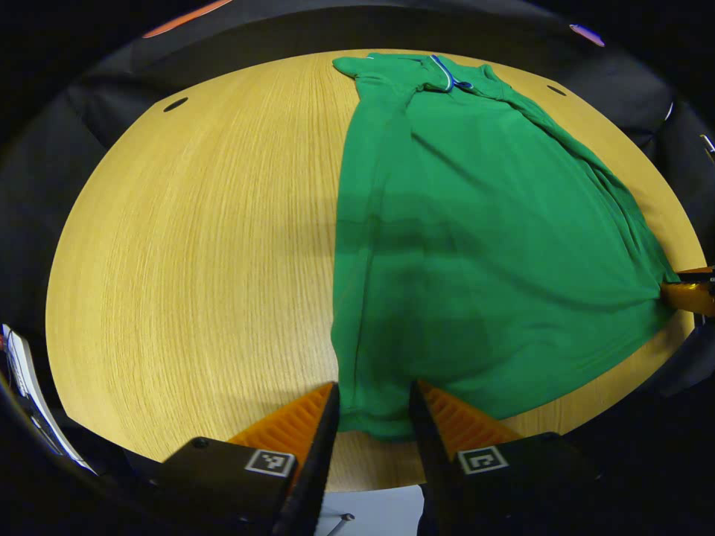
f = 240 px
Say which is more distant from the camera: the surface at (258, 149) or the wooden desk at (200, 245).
surface at (258, 149)

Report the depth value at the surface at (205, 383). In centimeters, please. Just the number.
11.9

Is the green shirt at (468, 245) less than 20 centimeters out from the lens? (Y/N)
Y

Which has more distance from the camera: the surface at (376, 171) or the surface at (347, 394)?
surface at (376, 171)

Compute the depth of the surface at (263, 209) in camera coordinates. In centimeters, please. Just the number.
15.2

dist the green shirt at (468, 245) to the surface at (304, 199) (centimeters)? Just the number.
11.3

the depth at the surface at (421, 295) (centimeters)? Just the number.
13.0

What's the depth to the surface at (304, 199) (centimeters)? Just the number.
15.3

